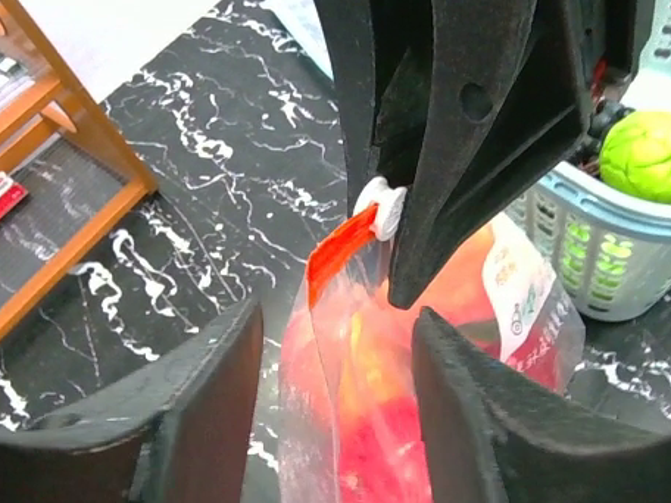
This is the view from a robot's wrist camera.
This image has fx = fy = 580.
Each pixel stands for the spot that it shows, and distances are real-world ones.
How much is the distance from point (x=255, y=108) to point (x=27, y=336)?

Around 31.0 cm.

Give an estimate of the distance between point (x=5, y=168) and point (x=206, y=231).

Around 26.1 cm.

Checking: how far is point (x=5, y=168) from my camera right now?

Around 61.9 cm.

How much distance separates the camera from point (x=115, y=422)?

Around 7.6 cm.

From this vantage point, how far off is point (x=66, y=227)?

Around 57.3 cm.

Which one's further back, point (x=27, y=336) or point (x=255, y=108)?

Point (x=255, y=108).

